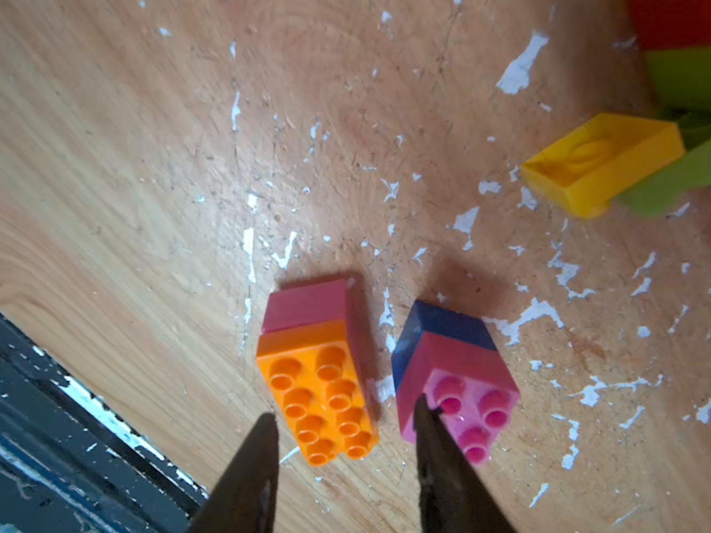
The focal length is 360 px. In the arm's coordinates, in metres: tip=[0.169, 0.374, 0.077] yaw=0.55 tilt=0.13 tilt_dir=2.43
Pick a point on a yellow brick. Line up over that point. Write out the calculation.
Yellow brick: at (601, 162)
Going straight down, the gripper lands at: (353, 367)
Offset right in the picture ~ 0.069 m
Offset up in the picture ~ 0.062 m
Picture right, in the arm's axes = (cos(yaw), sin(yaw)) = (cos(0.55), sin(0.55)) = (0.853, 0.523)
Picture up, in the arm's axes = (-sin(yaw), cos(yaw)) = (-0.523, 0.853)
Move = offset right * picture right + offset up * picture up = 0.069 * (0.853, 0.523) + 0.062 * (-0.523, 0.853) = (0.026, 0.089) m
New position = tip + move = (0.169, 0.374) + (0.026, 0.089) = (0.195, 0.463) m
Distance to move = sqrt(0.026**2 + 0.089**2) = 0.093 m
Lined up to begin with (within 0.02 m)? 0.093 >= 0.02, so no
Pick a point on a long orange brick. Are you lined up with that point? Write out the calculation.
Long orange brick: at (319, 396)
Going straight down, the gripper lands at: (353, 367)
Offset right in the picture ~ -0.012 m
Offset up in the picture ~ -0.012 m
Picture right, in the arm's axes = (cos(yaw), sin(yaw)) = (cos(0.55), sin(0.55)) = (0.853, 0.523)
Picture up, in the arm's axes = (-sin(yaw), cos(yaw)) = (-0.523, 0.853)
Move = offset right * picture right + offset up * picture up = -0.012 * (0.853, 0.523) + (-0.012) * (-0.523, 0.853) = (-0.004, -0.017) m
New position = tip + move = (0.169, 0.374) + (-0.004, -0.017) = (0.165, 0.357) m
Distance to move = sqrt((-0.004)**2 + (-0.017)**2) = 0.017 m
Lined up (within 0.02 m)? 0.017 < 0.02, so yes
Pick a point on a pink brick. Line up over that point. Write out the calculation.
Pink brick: at (471, 401)
Going straight down, the gripper lands at: (353, 367)
Offset right in the picture ~ 0.038 m
Offset up in the picture ~ -0.010 m
Picture right, in the arm's axes = (cos(yaw), sin(yaw)) = (cos(0.55), sin(0.55)) = (0.853, 0.523)
Picture up, in the arm's axes = (-sin(yaw), cos(yaw)) = (-0.523, 0.853)
Move = offset right * picture right + offset up * picture up = 0.038 * (0.853, 0.523) + (-0.010) * (-0.523, 0.853) = (0.038, 0.011) m
New position = tip + move = (0.169, 0.374) + (0.038, 0.011) = (0.207, 0.385) m
Distance to move = sqrt(0.038**2 + 0.011**2) = 0.040 m
Lined up to begin with (within 0.02 m)? 0.040 >= 0.02, so no
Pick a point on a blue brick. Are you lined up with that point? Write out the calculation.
Blue brick: at (447, 322)
Going straight down, the gripper lands at: (353, 367)
Offset right in the picture ~ 0.036 m
Offset up in the picture ~ -0.001 m
Picture right, in the arm's axes = (cos(yaw), sin(yaw)) = (cos(0.55), sin(0.55)) = (0.853, 0.523)
Picture up, in the arm's axes = (-sin(yaw), cos(yaw)) = (-0.523, 0.853)
Move = offset right * picture right + offset up * picture up = 0.036 * (0.853, 0.523) + (-0.001) * (-0.523, 0.853) = (0.031, 0.018) m
New position = tip + move = (0.169, 0.374) + (0.031, 0.018) = (0.200, 0.392) m
Distance to move = sqrt(0.031**2 + 0.018**2) = 0.036 m
Lined up (within 0.02 m)? 0.036 >= 0.02, so no
